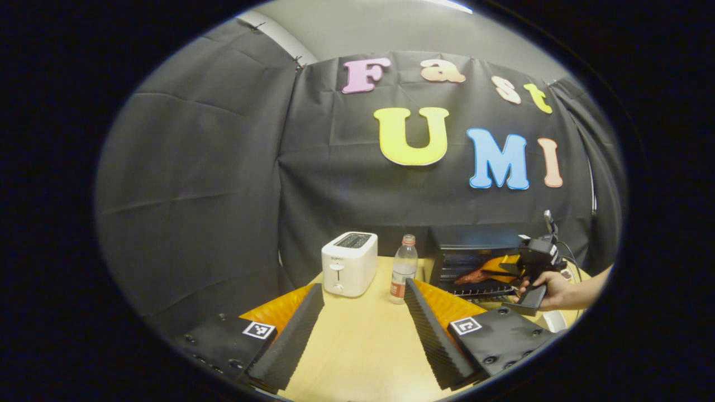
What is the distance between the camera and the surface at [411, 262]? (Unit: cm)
42.2 centimetres
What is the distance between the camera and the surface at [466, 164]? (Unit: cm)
70.2 centimetres
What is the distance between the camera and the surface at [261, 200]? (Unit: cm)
72.2 centimetres
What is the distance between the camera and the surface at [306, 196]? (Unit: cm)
86.7 centimetres
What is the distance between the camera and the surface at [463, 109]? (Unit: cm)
67.2 centimetres
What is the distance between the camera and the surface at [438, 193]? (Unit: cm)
74.7 centimetres
